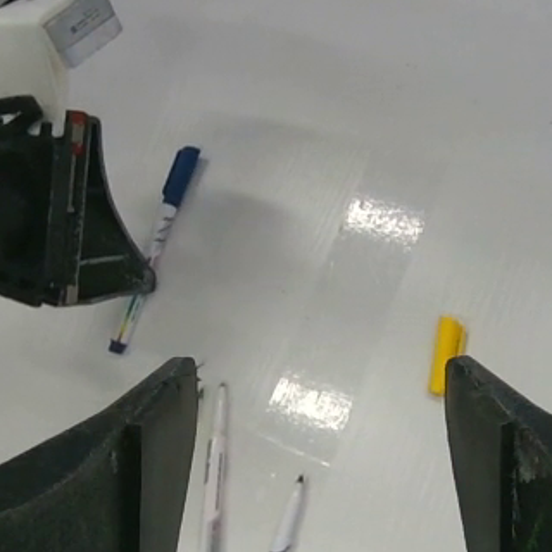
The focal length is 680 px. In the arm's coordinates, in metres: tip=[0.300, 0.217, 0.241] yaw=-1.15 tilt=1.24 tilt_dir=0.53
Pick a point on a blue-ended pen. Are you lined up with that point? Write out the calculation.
Blue-ended pen: at (185, 161)
Spot straight below the gripper: (452, 460)
Error right in the image ≈ -0.157 m
Error up in the image ≈ 0.194 m
Image right, in the arm's axes = (cos(yaw), sin(yaw)) = (cos(-1.15), sin(-1.15)) = (0.408, -0.913)
Image up, in the arm's axes = (-sin(yaw), cos(yaw)) = (0.913, 0.408)
Move = error right · image right + error up · image up = -0.157 · (0.408, -0.913) + 0.194 · (0.913, 0.408) = (0.113, 0.222) m
New position = tip + move = (0.300, 0.217) + (0.113, 0.222) = (0.413, 0.439) m
Distance to move = √(0.113² + 0.222²) = 0.249 m
Lined up (within 0.02 m)? 0.249 ≥ 0.02, so no
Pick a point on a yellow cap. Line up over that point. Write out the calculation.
Yellow cap: at (454, 337)
Spot straight below the gripper: (452, 460)
Error right in the image ≈ 0.007 m
Error up in the image ≈ 0.064 m
Image right, in the arm's axes = (cos(yaw), sin(yaw)) = (cos(-1.15), sin(-1.15)) = (0.408, -0.913)
Image up, in the arm's axes = (-sin(yaw), cos(yaw)) = (0.913, 0.408)
Move = error right · image right + error up · image up = 0.007 · (0.408, -0.913) + 0.064 · (0.913, 0.408) = (0.061, 0.020) m
New position = tip + move = (0.300, 0.217) + (0.061, 0.020) = (0.361, 0.237) m
Distance to move = √(0.061² + 0.020²) = 0.064 m
Lined up before moving (within 0.02 m)? 0.064 ≥ 0.02, so no
